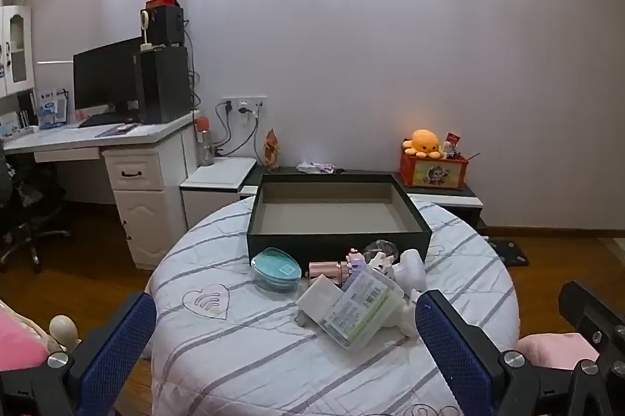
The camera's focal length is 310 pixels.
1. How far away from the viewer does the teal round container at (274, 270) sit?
The camera is 41.4 centimetres from the teal round container at (274, 270).
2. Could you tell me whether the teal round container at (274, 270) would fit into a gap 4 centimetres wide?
no
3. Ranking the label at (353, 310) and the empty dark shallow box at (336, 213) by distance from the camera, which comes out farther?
The farther one is the empty dark shallow box.
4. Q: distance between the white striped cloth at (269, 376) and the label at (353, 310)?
That's roughly 11.5 centimetres.
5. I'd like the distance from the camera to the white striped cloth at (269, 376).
It's 29.1 centimetres away.
